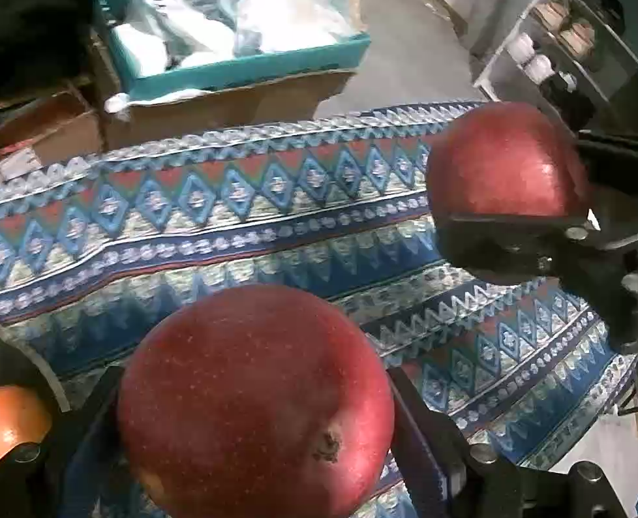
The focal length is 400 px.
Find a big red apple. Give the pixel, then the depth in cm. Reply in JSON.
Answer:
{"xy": [256, 413], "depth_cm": 6.9}

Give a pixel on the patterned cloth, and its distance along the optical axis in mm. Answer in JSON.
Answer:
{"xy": [229, 217], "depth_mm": 311}

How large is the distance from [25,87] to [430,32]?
4.566 ft

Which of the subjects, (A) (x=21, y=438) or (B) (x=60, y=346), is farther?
(B) (x=60, y=346)

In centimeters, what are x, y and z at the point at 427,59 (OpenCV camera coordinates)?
(40.2, -68.8, 124.2)

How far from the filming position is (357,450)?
78 mm

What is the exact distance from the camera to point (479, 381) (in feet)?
1.107

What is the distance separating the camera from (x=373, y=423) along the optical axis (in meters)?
0.083

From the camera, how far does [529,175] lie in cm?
11.8

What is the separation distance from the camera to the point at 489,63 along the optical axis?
45.26 inches

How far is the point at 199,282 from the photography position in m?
0.275

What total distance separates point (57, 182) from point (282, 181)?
19.2cm

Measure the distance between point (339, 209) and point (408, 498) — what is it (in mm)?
251

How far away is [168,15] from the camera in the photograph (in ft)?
1.332

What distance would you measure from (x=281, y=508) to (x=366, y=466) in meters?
0.022

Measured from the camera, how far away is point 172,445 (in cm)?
6.6

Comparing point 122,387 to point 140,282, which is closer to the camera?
point 122,387

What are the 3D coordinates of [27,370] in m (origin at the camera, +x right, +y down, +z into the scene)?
(-0.181, 0.071, 0.195)

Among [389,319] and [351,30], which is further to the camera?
[351,30]
